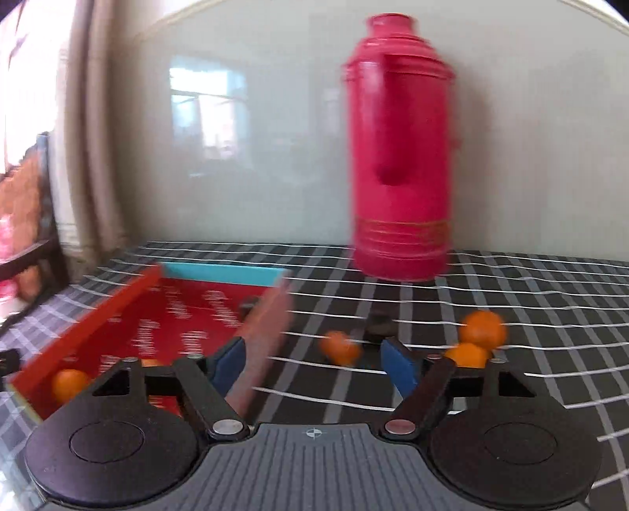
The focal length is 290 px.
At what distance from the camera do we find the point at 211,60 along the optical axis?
443 mm

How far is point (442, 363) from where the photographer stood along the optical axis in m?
0.086

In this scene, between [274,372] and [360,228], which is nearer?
[274,372]

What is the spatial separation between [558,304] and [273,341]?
0.340 metres

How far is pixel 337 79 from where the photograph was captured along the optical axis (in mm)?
411

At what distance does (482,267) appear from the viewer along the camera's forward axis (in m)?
0.375

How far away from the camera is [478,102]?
1.180ft

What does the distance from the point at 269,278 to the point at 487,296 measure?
25.3cm

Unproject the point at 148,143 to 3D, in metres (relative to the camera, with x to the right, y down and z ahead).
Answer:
(-0.375, -0.293, 0.549)

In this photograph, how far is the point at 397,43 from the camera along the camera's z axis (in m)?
0.256

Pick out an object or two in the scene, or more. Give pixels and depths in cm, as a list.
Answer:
- tall red thermos (401,157): 29.7 cm
- small orange fruit (340,348): 23.0 cm
- dark fruit (379,326): 25.1 cm

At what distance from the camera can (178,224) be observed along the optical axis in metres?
0.604

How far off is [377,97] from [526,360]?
0.292 meters

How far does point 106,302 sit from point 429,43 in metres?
0.570

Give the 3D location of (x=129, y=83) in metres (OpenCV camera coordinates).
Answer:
(-0.446, -0.456, 0.501)

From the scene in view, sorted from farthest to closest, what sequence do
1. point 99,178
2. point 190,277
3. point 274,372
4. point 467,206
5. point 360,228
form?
point 99,178 > point 467,206 > point 360,228 > point 190,277 > point 274,372

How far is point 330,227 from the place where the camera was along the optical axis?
1.686ft

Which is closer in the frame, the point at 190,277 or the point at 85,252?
the point at 190,277
